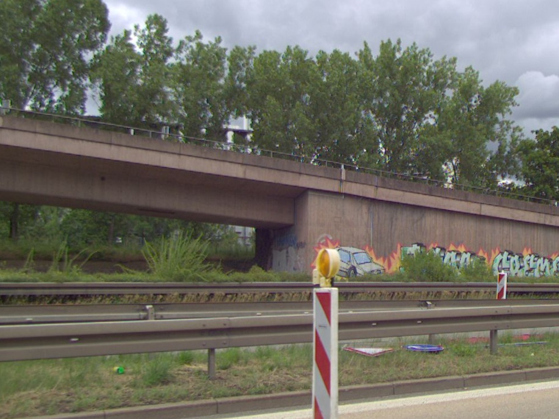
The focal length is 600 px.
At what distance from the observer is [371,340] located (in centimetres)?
841

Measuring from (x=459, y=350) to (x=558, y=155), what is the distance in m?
49.1

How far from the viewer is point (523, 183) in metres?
49.8

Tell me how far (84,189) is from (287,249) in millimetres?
10692

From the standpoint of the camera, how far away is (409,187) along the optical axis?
3315 centimetres

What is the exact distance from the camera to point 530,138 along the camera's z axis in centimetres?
5462

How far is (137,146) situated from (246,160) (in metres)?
5.07

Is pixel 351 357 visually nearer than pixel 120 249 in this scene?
Yes

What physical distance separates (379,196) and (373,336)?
2494cm

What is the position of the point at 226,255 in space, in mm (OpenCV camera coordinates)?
(-3305, 2874, 39315)

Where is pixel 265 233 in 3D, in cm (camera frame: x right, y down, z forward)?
(-77, 143, 3739)

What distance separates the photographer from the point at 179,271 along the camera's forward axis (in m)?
17.4

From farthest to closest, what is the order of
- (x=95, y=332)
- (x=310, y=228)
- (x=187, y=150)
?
1. (x=310, y=228)
2. (x=187, y=150)
3. (x=95, y=332)

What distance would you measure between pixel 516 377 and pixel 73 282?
39.9 feet

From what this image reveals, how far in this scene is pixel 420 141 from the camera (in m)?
50.3

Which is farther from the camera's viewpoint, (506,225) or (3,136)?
(506,225)

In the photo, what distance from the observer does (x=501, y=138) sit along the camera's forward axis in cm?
5328

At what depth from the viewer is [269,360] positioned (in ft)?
22.6

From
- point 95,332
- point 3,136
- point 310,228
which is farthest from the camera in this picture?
point 310,228

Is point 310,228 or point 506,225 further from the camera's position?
point 506,225

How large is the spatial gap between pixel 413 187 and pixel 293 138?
65.2 ft

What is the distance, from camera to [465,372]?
272 inches

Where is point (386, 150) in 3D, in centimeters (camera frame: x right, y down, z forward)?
(1011, -530, 5615)
